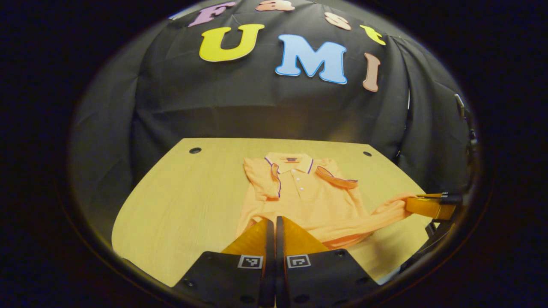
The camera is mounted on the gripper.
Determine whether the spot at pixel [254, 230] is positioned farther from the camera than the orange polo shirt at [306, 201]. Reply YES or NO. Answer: NO
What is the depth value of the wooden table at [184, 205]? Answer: 0.282 m
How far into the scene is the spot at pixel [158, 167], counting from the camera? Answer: 0.399 m
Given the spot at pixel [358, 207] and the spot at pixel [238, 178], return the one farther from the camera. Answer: the spot at pixel [238, 178]
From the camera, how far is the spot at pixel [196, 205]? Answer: 0.291 m
